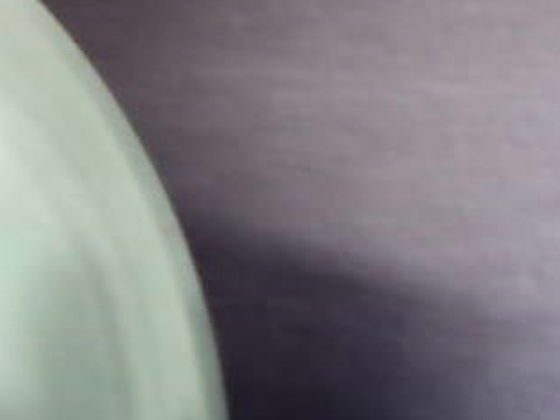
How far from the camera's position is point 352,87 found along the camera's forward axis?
0.135 metres

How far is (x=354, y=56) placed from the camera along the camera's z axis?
0.135 meters

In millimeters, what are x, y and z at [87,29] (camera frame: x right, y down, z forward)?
(-35, -32, 149)

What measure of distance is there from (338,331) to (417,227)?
2.1cm

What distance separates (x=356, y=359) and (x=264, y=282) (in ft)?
0.066

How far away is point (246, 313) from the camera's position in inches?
5.42

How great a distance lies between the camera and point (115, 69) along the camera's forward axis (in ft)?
0.483

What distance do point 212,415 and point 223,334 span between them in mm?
18

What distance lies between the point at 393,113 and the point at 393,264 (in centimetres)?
2.4

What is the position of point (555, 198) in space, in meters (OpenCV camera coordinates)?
(0.040, -0.001, 0.124)

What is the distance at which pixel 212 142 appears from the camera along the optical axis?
0.466 feet

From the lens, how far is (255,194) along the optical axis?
139 mm

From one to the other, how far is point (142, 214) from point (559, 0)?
0.069m

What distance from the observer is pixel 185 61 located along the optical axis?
5.71 inches

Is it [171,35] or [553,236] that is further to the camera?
[171,35]

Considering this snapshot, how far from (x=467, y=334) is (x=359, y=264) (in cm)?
2.0

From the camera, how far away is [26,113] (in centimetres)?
13.9

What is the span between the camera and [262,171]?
13.9cm

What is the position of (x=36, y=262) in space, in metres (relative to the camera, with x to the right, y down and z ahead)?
(-0.041, 0.009, 0.135)
